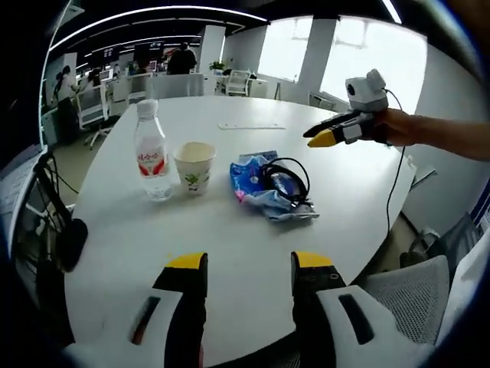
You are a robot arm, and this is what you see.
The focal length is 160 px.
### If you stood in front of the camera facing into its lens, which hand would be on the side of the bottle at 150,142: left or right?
right

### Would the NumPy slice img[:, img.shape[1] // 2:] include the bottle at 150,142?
no

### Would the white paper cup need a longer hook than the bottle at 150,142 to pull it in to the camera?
yes

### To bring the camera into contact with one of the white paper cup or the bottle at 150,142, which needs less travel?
the bottle

